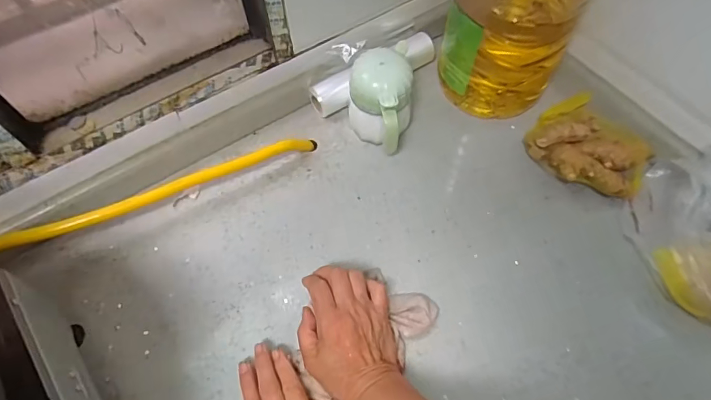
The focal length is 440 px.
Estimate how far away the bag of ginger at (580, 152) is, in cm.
58.0
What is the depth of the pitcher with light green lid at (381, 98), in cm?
57.6
